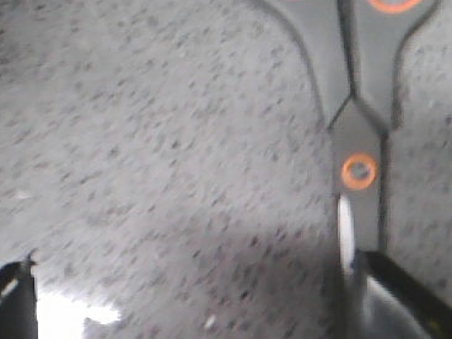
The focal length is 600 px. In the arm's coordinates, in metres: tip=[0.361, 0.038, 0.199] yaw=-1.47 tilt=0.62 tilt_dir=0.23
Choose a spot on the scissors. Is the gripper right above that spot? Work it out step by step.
Scissors: at (350, 54)
Going straight down, the gripper lands at: (219, 295)
Offset right in the picture ≈ 0.049 m
Offset up in the picture ≈ 0.079 m
Picture right, in the arm's axes = (cos(yaw), sin(yaw)) = (cos(-1.47), sin(-1.47)) = (0.101, -0.995)
Picture up, in the arm's axes = (-sin(yaw), cos(yaw)) = (0.995, 0.101)
Move = offset right * picture right + offset up * picture up = 0.049 * (0.101, -0.995) + 0.079 * (0.995, 0.101) = (0.084, -0.041) m
New position = tip + move = (0.361, 0.038) + (0.084, -0.041) = (0.445, -0.003) m
Distance to move = sqrt(0.084^2 + (-0.041)^2) = 0.093 m
Lined up (within 0.02 m)? 0.093 >= 0.02, so no
